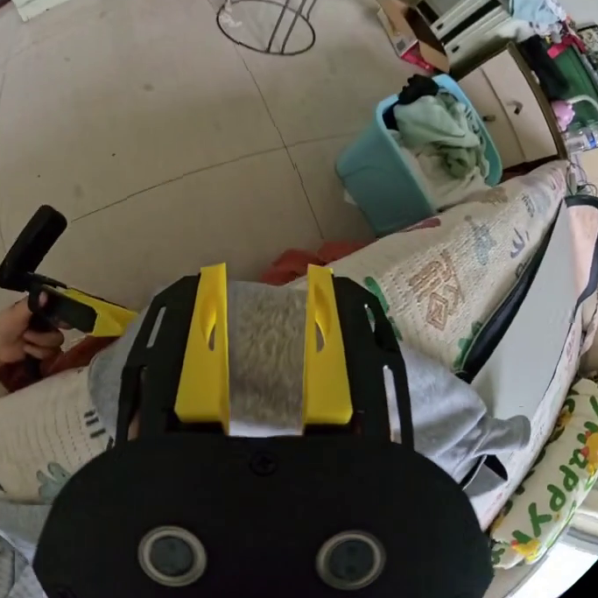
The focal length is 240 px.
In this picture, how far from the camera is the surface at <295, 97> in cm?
66.7 centimeters
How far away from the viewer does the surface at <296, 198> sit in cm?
72.5 centimeters
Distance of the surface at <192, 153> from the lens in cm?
58.8 centimeters
